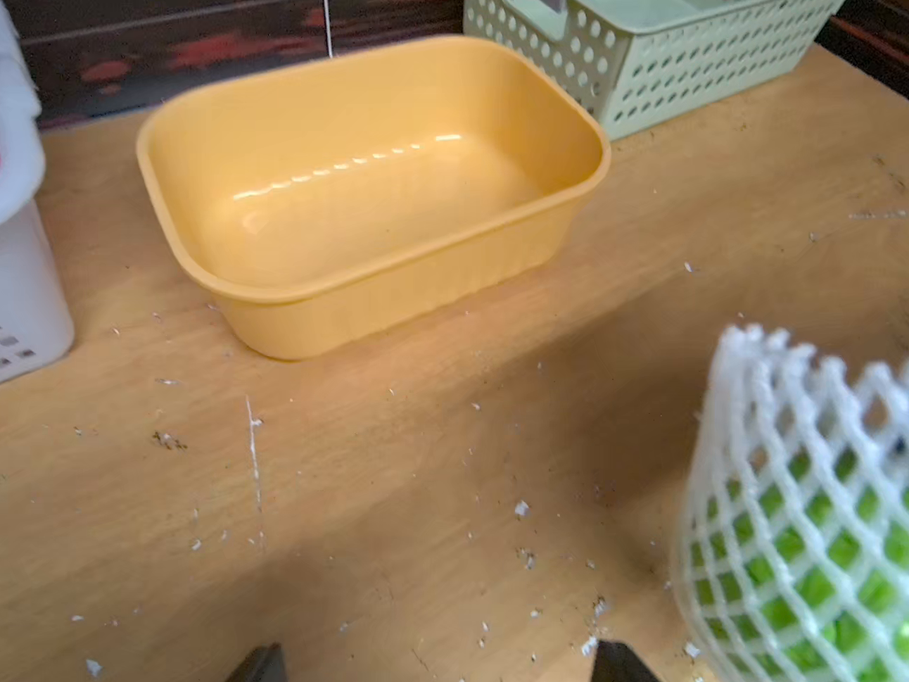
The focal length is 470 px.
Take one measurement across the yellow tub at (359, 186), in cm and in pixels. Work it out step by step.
Physical size ≈ 15.8 cm
Opposite edges: (336, 59), (432, 308)
Size in pixels = √((432 - 336)² + (308 - 59)²) = 267 px
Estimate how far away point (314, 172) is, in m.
0.32
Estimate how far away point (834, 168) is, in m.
0.39
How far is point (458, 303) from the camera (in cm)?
28.9
